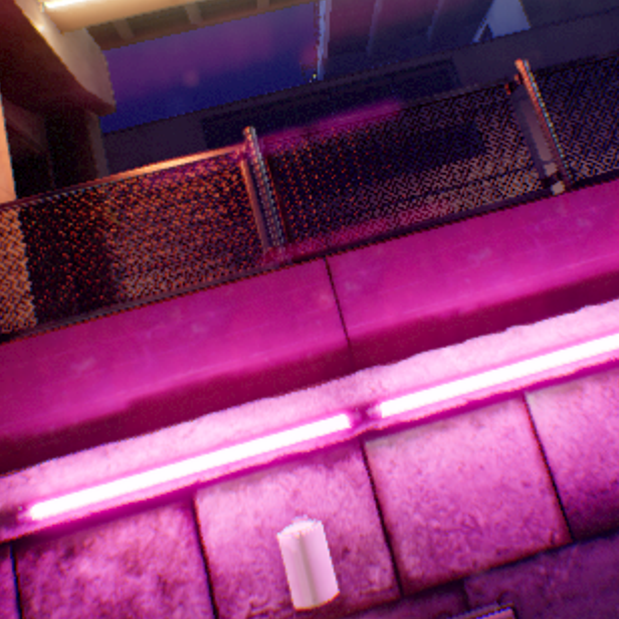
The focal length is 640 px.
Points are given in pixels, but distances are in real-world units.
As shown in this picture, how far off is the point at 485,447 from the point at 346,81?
24.2m

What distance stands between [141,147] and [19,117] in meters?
13.6

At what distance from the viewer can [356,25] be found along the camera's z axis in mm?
47058

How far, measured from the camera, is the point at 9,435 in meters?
4.75

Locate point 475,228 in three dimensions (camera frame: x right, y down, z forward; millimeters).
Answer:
(1278, -653, 4880)

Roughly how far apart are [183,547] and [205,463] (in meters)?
0.65

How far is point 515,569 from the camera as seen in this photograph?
15.3ft

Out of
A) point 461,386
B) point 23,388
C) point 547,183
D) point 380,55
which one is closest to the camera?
point 461,386

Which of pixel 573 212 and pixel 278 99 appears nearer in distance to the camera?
pixel 573 212

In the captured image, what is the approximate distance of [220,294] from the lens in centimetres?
484

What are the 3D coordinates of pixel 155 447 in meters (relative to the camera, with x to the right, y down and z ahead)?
(-1.02, 0.86, 4.53)

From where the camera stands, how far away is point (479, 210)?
5503 mm

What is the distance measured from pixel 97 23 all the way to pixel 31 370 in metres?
9.67

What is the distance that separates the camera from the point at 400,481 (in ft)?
15.4

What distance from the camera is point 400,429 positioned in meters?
4.71

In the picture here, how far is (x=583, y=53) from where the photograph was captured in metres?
26.5

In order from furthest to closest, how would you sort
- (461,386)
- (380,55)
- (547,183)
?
(380,55), (547,183), (461,386)

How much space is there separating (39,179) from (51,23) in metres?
3.88

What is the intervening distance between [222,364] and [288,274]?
2.64ft

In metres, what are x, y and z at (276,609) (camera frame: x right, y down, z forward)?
(-0.21, 1.89, 4.63)

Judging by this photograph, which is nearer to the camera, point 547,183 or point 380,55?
point 547,183

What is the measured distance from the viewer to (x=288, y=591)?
15.2 feet

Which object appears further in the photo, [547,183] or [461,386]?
[547,183]
